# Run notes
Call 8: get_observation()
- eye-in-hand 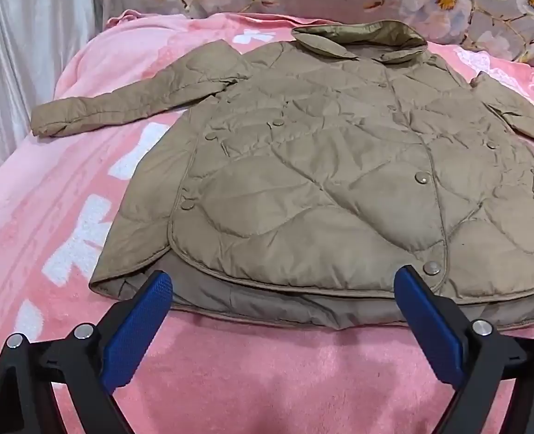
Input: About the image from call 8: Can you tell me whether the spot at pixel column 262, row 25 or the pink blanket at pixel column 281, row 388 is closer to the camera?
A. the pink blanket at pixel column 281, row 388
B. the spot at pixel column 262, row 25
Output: A. the pink blanket at pixel column 281, row 388
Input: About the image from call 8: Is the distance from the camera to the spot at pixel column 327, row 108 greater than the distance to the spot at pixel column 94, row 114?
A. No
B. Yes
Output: A. No
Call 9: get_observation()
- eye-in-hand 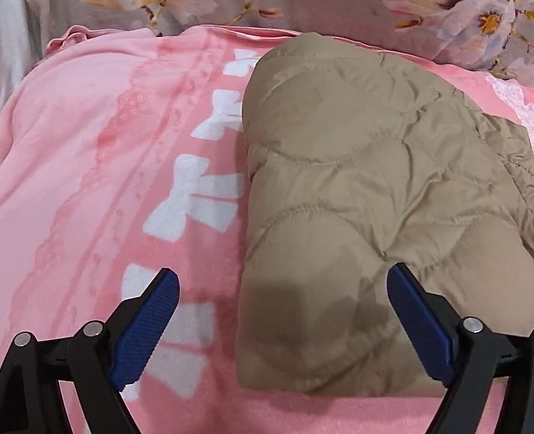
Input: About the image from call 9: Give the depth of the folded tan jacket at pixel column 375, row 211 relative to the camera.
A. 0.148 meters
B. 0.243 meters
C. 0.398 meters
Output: A. 0.148 meters
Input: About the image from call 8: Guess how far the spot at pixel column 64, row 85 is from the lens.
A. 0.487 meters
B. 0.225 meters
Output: A. 0.487 meters
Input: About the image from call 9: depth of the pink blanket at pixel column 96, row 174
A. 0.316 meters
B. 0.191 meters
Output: A. 0.316 meters
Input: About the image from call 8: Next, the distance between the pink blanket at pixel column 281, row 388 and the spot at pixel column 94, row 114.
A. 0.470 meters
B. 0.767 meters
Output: A. 0.470 meters
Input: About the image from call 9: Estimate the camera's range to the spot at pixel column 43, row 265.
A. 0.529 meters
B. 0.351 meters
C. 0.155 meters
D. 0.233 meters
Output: D. 0.233 meters
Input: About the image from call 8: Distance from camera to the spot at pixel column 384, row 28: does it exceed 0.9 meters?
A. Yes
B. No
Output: B. No
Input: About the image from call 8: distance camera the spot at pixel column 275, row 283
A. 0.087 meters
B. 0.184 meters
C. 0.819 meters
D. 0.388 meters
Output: B. 0.184 meters
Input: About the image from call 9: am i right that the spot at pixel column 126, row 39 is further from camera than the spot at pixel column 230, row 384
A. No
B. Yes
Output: B. Yes
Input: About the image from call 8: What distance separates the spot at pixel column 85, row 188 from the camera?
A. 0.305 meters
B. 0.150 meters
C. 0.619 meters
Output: A. 0.305 meters
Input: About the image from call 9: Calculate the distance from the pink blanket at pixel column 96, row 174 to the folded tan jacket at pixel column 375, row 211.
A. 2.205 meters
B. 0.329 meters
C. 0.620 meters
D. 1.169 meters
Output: B. 0.329 meters
